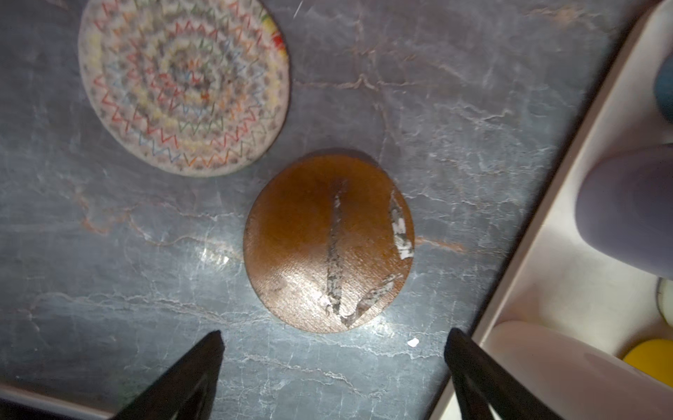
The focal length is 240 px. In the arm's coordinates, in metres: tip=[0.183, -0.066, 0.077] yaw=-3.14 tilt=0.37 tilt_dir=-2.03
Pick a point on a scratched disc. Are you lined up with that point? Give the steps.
Scratched disc: pixel (309, 233)
Where the gripper would land: (318, 277)
Error right in the image ≈ -0.005 m
Error up in the image ≈ 0.029 m
Image right, in the arm's axes = (cos(yaw), sin(yaw)) = (cos(-3.14), sin(-3.14)) = (-1.000, -0.002)
Image up, in the arm's axes = (-sin(yaw), cos(yaw)) = (0.002, -1.000)
Move = error right * image right + error up * image up = -0.005 * (-1.000, -0.002) + 0.029 * (0.002, -1.000) = (0.005, -0.029) m
Goal = tip + move = (0.183, -0.066) + (0.005, -0.029) = (0.188, -0.095) m
Distance to move = sqrt(0.005^2 + (-0.029)^2) = 0.029 m
Lined up (within 0.02 m)? 0.029 >= 0.02, so no
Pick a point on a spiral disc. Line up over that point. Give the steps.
Spiral disc: pixel (182, 83)
Where the gripper would land: (318, 277)
Error right in the image ≈ -0.074 m
Error up in the image ≈ 0.109 m
Image right, in the arm's axes = (cos(yaw), sin(yaw)) = (cos(-3.14), sin(-3.14)) = (-1.000, -0.002)
Image up, in the arm's axes = (-sin(yaw), cos(yaw)) = (0.002, -1.000)
Move = error right * image right + error up * image up = -0.074 * (-1.000, -0.002) + 0.109 * (0.002, -1.000) = (0.074, -0.109) m
Goal = tip + move = (0.183, -0.066) + (0.074, -0.109) = (0.257, -0.175) m
Distance to move = sqrt(0.074^2 + (-0.109)^2) = 0.132 m
Lined up already (within 0.02 m)? 0.132 >= 0.02, so no
